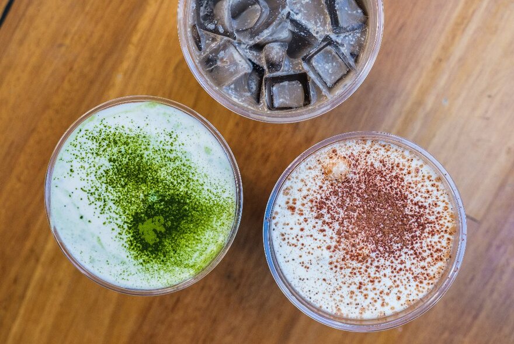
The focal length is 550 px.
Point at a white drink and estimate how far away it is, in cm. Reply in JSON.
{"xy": [363, 228], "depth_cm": 26.5}
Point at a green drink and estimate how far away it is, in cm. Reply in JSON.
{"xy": [143, 195], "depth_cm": 26.2}
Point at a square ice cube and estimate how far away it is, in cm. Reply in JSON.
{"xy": [225, 63], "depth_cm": 26.0}
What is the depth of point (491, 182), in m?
0.283
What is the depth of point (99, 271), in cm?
27.4
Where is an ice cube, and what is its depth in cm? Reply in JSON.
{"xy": [327, 63], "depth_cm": 25.8}
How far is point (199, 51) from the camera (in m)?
0.262
